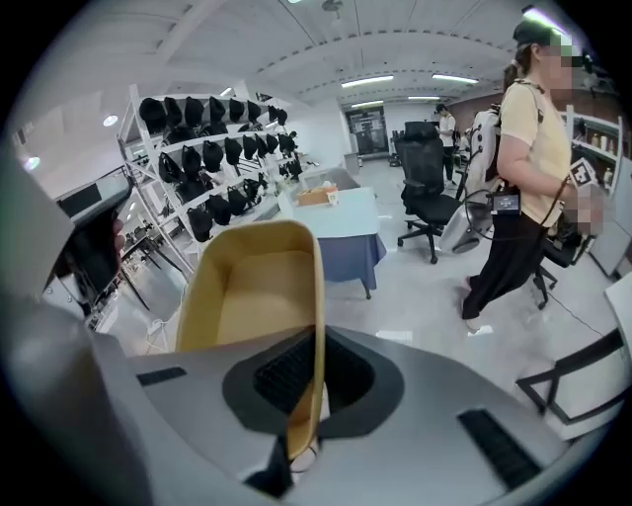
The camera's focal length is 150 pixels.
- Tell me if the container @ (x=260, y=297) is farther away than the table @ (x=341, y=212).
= No
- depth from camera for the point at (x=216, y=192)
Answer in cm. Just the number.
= 101.4
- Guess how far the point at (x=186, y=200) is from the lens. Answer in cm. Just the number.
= 92.2
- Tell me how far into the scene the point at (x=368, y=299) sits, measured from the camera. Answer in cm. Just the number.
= 112.2
